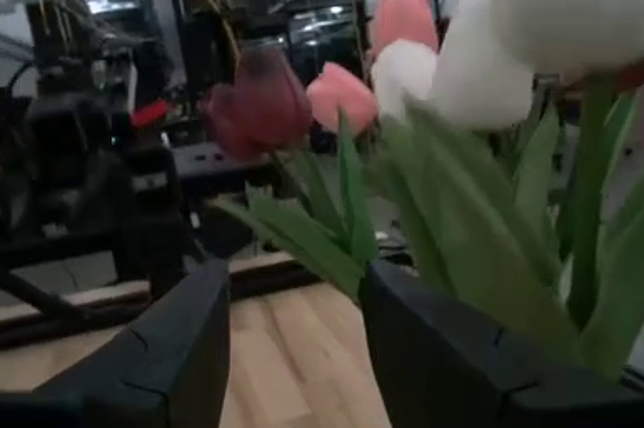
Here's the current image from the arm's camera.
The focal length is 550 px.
**Question:** Is the breadth of the pink tulip at (336, 89) smaller than 3.9 inches?
A. Yes
B. No
**Answer:** A

**Question:** How far is the pink tulip at (336, 89) from where the picture was taken?
A. 13.2 inches
B. 7.1 inches
**Answer:** A

